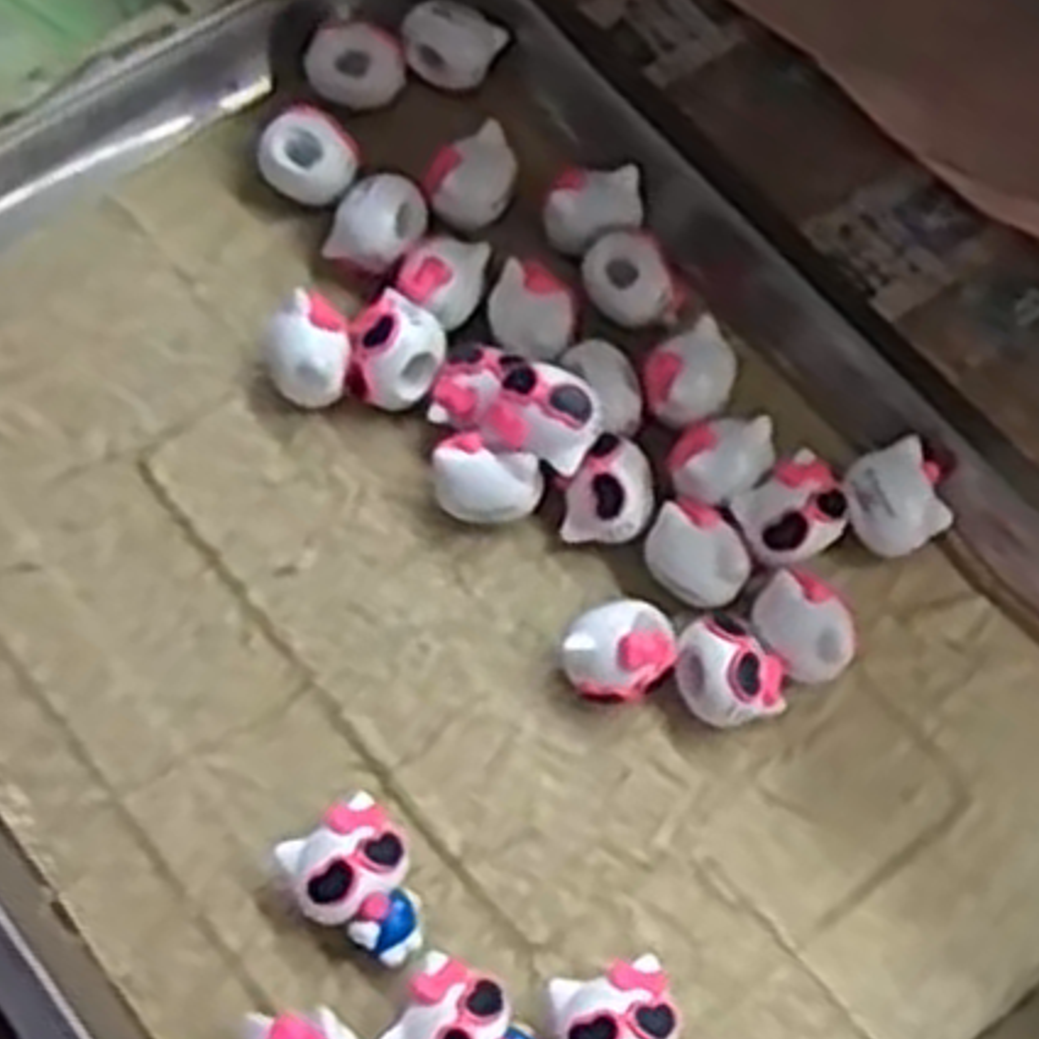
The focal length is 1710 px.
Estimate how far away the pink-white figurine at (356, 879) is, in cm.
37.0
